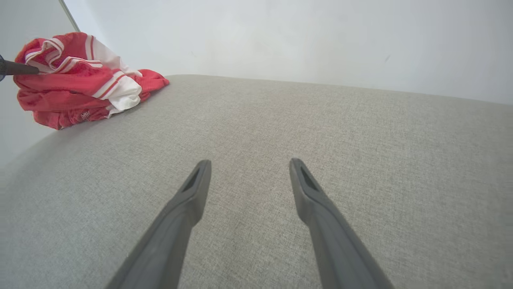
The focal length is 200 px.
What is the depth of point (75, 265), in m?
0.167
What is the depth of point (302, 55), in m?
0.495
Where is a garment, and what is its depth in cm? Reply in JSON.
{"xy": [86, 86], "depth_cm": 30.1}
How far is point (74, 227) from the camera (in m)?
0.194
